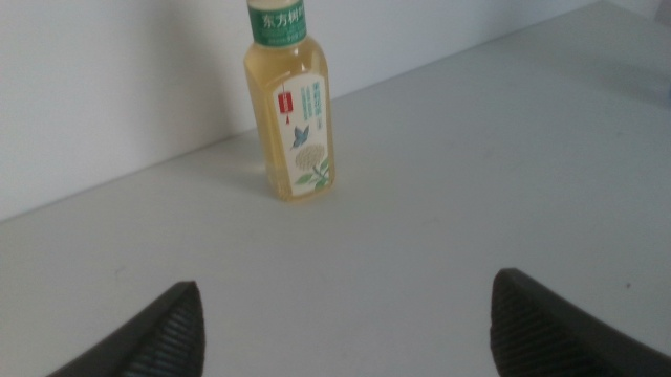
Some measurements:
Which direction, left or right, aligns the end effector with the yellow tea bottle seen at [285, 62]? Left.
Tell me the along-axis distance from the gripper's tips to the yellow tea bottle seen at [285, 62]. Approximately 26.5 centimeters.
